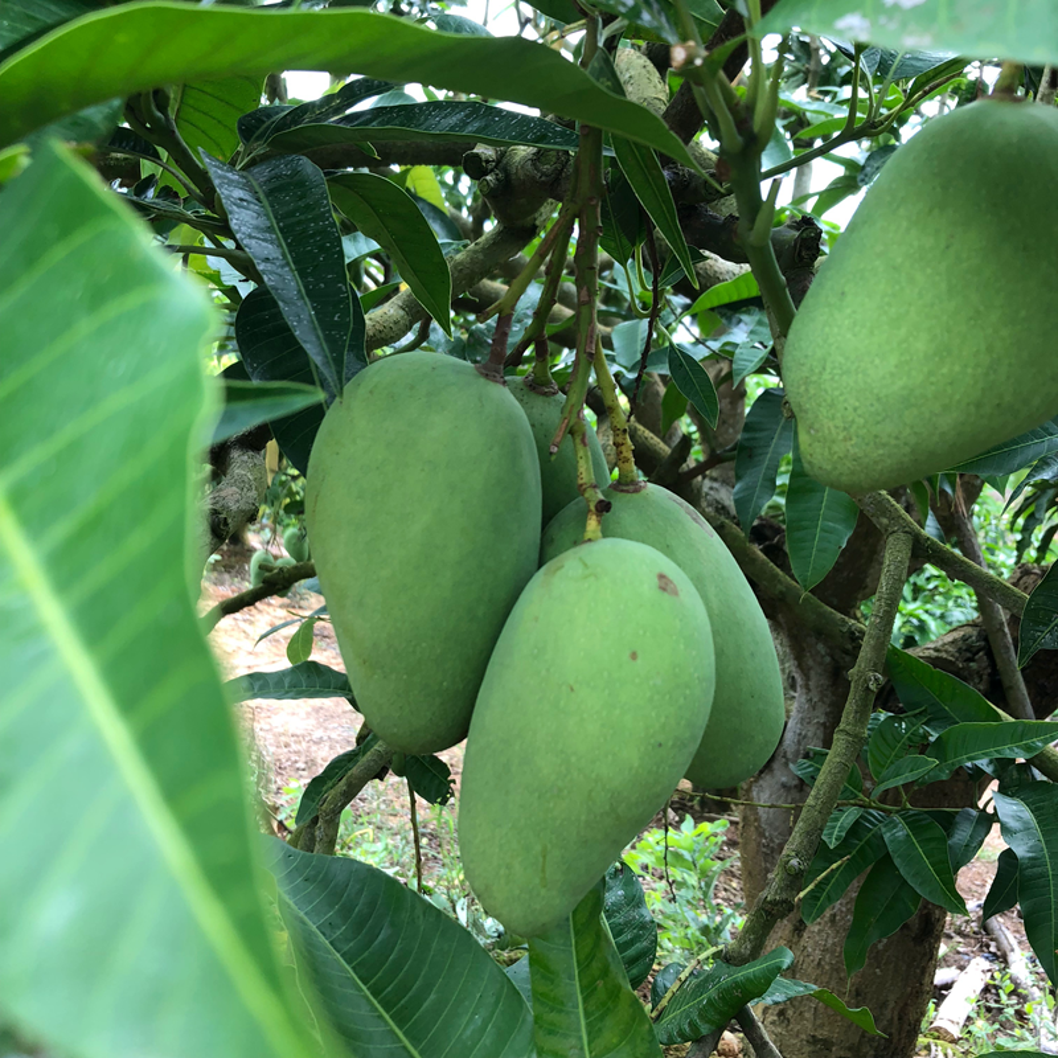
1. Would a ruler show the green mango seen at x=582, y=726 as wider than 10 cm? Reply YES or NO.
NO
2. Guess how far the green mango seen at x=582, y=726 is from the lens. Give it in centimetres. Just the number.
43.6
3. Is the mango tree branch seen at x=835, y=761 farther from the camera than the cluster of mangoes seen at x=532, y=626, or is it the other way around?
mango tree branch
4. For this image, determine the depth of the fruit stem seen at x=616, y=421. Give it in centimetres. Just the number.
53.1
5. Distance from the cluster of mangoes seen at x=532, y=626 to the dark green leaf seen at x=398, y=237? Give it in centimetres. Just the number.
18.3
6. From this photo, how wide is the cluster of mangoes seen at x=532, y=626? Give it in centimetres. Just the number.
17.9
